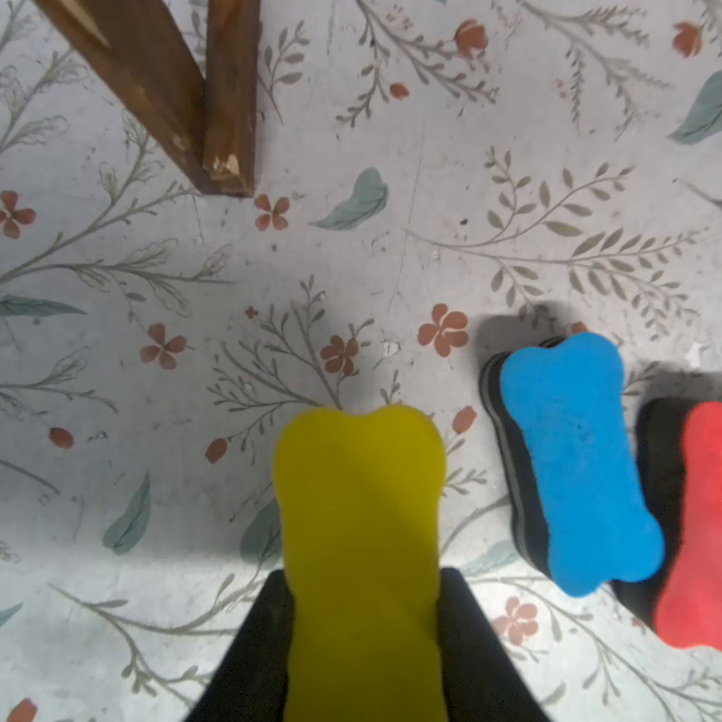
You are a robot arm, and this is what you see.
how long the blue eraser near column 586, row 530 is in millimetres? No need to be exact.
68 millimeters
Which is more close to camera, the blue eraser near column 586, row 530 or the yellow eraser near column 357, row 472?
the yellow eraser
